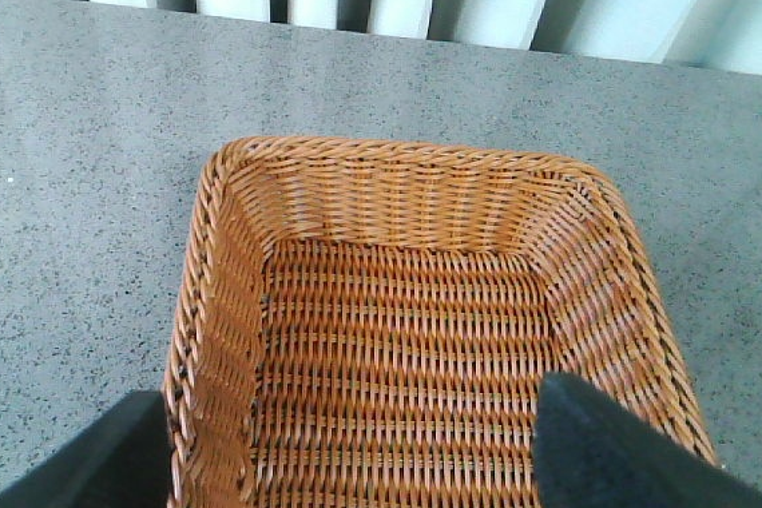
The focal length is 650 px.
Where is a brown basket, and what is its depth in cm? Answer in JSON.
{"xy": [384, 293], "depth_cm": 39.4}
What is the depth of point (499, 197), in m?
0.406
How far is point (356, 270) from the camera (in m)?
0.401
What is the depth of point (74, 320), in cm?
37.1
